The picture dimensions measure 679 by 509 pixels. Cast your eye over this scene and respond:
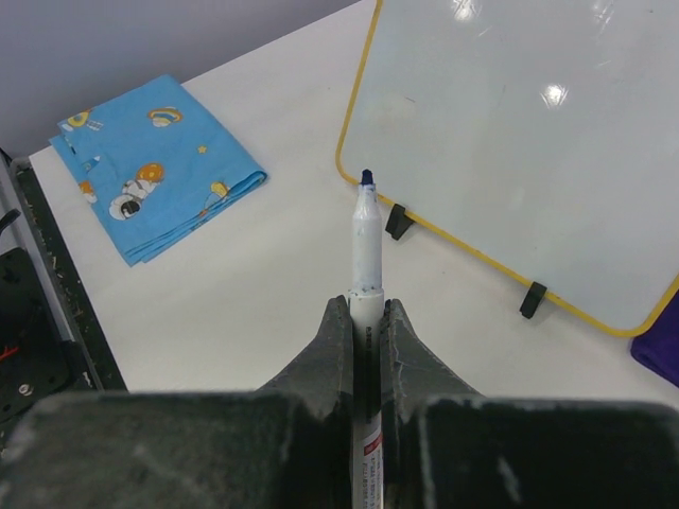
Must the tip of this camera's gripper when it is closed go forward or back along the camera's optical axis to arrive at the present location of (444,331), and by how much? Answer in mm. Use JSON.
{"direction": "forward", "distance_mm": 267}

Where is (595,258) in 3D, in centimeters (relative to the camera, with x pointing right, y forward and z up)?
(20.9, 35.6, -0.3)

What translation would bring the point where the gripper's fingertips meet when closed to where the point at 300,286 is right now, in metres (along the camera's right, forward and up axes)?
(-0.048, 0.319, -0.015)

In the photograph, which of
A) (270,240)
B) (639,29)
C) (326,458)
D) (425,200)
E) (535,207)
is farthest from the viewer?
(270,240)

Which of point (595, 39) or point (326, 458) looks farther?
point (595, 39)

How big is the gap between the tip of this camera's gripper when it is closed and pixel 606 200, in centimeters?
28.4

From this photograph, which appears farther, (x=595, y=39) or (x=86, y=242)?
(x=86, y=242)

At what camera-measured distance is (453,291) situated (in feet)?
1.437

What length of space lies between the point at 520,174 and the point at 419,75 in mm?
135

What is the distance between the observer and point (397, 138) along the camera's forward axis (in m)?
0.457

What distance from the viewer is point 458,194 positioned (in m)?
0.425

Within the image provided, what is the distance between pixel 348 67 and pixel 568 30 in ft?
1.247

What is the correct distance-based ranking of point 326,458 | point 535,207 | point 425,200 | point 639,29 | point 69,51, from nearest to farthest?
1. point 326,458
2. point 639,29
3. point 535,207
4. point 425,200
5. point 69,51

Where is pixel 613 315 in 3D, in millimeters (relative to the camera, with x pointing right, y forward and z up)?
(224, 356, -50)

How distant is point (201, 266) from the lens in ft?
1.643

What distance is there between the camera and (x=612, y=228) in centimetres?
34.4

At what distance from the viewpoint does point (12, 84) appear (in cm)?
62.9

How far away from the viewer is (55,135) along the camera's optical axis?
69.7 centimetres

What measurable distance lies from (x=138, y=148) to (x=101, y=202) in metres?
0.087

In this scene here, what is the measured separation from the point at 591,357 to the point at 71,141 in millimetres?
671

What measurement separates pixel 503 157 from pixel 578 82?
0.082 m

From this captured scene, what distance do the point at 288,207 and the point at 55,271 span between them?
264 mm

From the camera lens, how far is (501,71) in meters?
0.376

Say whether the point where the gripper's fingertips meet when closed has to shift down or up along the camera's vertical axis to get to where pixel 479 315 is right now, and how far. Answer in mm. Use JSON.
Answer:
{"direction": "down", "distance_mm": 40}

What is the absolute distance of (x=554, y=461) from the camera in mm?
31

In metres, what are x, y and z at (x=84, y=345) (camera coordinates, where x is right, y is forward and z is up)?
(-0.251, 0.472, -0.090)

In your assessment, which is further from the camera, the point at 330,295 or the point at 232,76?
the point at 232,76
